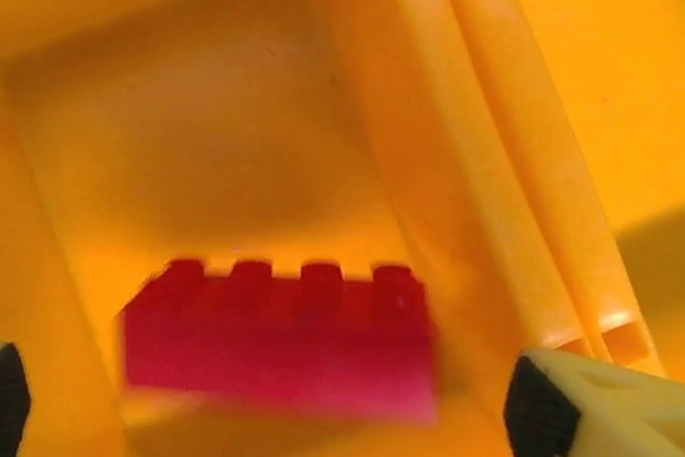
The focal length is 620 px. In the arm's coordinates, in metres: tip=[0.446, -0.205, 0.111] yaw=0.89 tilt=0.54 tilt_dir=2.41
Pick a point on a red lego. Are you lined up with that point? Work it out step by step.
Red lego: at (322, 342)
Where the gripper would land: (260, 335)
Offset right in the image ~ 0.012 m
Offset up in the image ~ -0.001 m
Image right, in the arm's axes = (cos(yaw), sin(yaw)) = (cos(0.89), sin(0.89)) = (0.629, 0.777)
Image up, in the arm's axes = (-sin(yaw), cos(yaw)) = (-0.777, 0.629)
Move = offset right * image right + offset up * image up = 0.012 * (0.629, 0.777) + (-0.001) * (-0.777, 0.629) = (0.008, 0.009) m
New position = tip + move = (0.446, -0.205) + (0.008, 0.009) = (0.454, -0.196) m
Distance to move = sqrt(0.008**2 + 0.009**2) = 0.012 m
Lined up (within 0.02 m)? 0.012 < 0.02, so yes
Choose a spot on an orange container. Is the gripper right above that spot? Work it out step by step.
Orange container: at (227, 27)
Where the gripper would land: (260, 335)
Offset right in the image ~ -0.009 m
Offset up in the image ~ 0.079 m
Image right, in the arm's axes = (cos(yaw), sin(yaw)) = (cos(0.89), sin(0.89)) = (0.629, 0.777)
Image up, in the arm's axes = (-sin(yaw), cos(yaw)) = (-0.777, 0.629)
Move = offset right * image right + offset up * image up = -0.009 * (0.629, 0.777) + 0.079 * (-0.777, 0.629) = (-0.067, 0.043) m
New position = tip + move = (0.446, -0.205) + (-0.067, 0.043) = (0.379, -0.162) m
Distance to move = sqrt((-0.067)**2 + 0.043**2) = 0.080 m
Lined up (within 0.02 m)? 0.080 >= 0.02, so no
